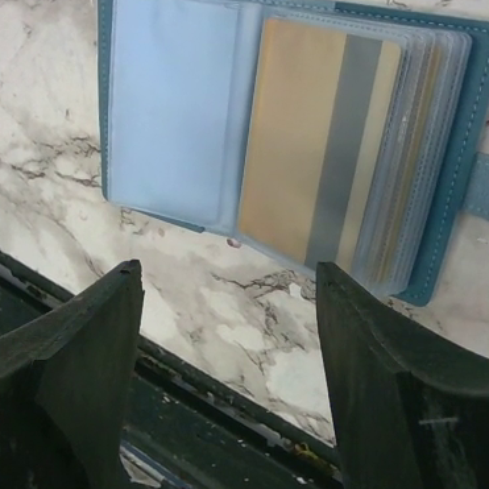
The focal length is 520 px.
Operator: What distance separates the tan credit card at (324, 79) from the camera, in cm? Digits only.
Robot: 17.3
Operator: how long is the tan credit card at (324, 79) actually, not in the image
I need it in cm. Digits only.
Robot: 8.5
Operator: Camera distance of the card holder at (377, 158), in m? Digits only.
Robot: 0.170
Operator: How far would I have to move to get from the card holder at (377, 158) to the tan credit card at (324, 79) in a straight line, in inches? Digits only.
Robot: 1.2
